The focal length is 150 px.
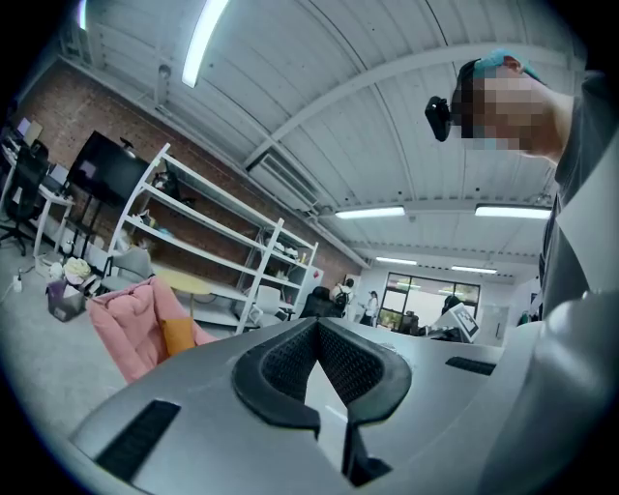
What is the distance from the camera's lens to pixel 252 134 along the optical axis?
1.829m

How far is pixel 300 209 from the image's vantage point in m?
3.097

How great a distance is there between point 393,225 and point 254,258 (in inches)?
118.74

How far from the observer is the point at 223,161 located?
2.119 metres

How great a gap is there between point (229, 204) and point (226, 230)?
24.09 inches

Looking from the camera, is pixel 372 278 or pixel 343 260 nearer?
pixel 343 260

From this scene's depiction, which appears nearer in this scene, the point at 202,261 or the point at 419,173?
the point at 419,173

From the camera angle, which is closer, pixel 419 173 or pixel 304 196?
pixel 419 173

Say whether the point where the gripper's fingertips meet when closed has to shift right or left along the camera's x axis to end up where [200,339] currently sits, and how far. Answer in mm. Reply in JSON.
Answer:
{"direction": "left", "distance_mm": 668}

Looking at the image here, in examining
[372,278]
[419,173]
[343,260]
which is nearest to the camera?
[419,173]

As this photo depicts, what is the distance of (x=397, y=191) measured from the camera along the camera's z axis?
2070 millimetres

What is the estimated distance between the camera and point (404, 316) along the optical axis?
417.3 centimetres

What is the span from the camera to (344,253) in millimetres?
5106

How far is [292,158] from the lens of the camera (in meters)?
1.930

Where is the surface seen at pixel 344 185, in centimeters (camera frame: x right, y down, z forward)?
(53.9, -106.8, 239.4)

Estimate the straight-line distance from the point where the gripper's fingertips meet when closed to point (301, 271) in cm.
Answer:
308.8

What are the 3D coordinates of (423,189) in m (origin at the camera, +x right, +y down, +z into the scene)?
(1.606, -0.849, 1.772)

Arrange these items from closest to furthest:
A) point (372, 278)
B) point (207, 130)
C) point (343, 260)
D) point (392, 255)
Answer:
point (207, 130)
point (392, 255)
point (343, 260)
point (372, 278)

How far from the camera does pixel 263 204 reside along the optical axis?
2822mm

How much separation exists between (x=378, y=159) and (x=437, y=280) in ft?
16.830

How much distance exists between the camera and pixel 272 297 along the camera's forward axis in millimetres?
2375

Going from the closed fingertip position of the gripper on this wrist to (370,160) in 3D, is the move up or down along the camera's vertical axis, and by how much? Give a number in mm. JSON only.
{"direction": "up", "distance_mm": 1220}

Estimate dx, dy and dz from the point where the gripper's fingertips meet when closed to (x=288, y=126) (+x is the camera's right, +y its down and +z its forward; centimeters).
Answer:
(-30.5, -149.3, 133.1)

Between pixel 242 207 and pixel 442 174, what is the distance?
9.089ft

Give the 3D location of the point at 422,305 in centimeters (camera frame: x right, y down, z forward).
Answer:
(392.4, 211.9, 437.7)

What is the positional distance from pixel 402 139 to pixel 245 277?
3166mm

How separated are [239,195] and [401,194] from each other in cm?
282.1
